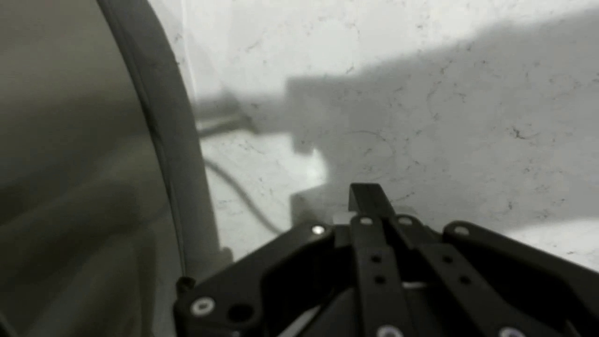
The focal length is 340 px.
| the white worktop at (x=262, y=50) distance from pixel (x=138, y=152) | 7.9 cm |
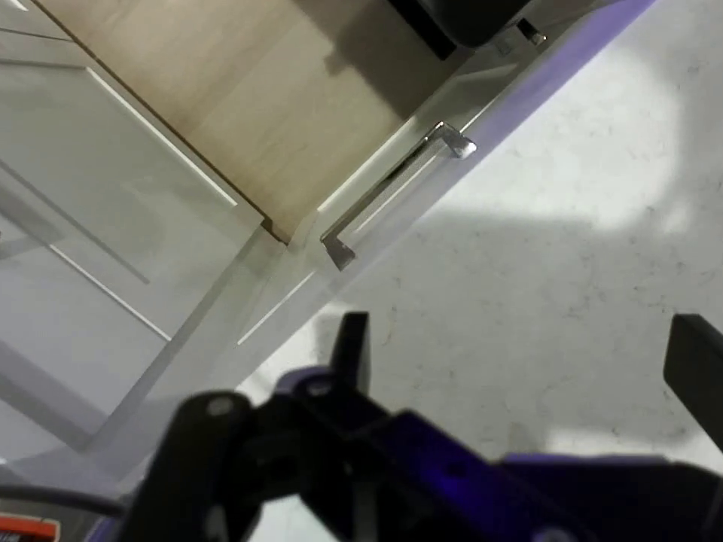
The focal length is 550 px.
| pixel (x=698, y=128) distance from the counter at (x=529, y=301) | 12.8 cm |
